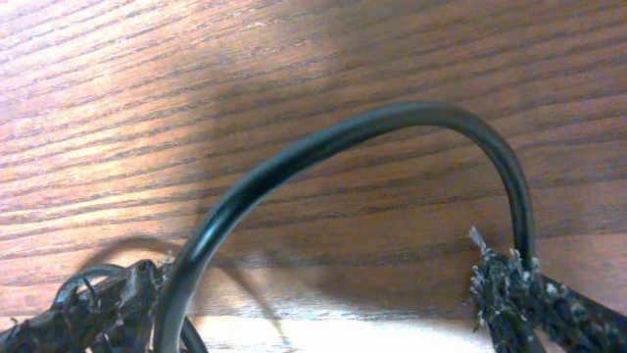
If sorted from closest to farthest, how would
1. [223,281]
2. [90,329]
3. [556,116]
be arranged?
[90,329], [556,116], [223,281]

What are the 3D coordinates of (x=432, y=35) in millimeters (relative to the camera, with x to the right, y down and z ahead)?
(39, -44, 101)

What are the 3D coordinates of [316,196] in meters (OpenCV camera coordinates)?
(0.002, 0.007, 0.108)

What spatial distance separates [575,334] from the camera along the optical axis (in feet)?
0.197

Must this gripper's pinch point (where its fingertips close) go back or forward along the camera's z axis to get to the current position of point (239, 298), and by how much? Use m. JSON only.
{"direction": "forward", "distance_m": 0.018}

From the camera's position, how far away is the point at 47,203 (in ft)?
0.429

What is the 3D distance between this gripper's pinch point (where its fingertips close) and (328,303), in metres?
0.016

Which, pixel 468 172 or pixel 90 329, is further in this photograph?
pixel 468 172

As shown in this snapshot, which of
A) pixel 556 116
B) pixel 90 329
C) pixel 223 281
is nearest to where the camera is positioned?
pixel 90 329

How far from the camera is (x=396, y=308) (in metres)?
0.102

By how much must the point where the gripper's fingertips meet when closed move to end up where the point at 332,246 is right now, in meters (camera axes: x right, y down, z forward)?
(0.008, -0.011, 0.012)

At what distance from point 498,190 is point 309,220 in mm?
60

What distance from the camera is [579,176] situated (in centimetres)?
9.2

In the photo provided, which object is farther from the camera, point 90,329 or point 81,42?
point 81,42

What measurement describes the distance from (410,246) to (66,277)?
0.136 meters

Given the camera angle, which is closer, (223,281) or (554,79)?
(554,79)

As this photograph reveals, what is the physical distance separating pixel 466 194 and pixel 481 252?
0.060 feet

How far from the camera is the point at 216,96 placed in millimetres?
116

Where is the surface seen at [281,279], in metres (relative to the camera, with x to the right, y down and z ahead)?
(-0.010, 0.036, 0.110)

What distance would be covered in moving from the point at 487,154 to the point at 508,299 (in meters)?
0.042

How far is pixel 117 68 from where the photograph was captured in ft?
0.408

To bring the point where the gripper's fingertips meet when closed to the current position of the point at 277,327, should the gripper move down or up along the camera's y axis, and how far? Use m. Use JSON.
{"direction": "down", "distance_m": 0.018}

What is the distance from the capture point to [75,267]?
127 millimetres

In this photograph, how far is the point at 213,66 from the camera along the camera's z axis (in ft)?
0.381

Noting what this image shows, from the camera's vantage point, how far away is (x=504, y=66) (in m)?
0.097

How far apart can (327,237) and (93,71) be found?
0.374ft

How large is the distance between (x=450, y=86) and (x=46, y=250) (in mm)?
167
